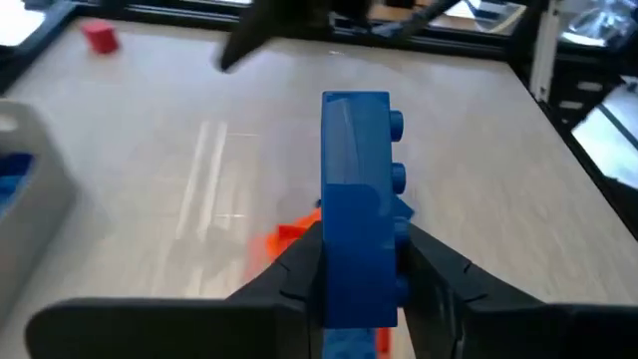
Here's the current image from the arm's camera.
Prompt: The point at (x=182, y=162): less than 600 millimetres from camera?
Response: yep

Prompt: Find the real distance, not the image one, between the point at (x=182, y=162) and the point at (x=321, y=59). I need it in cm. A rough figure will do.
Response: 28 centimetres

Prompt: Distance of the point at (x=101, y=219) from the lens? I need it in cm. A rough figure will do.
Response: 29 centimetres

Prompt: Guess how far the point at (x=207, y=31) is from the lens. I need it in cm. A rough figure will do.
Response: 51 centimetres

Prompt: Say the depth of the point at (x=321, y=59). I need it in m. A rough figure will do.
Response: 0.50 metres

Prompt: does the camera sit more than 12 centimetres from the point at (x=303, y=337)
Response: nope

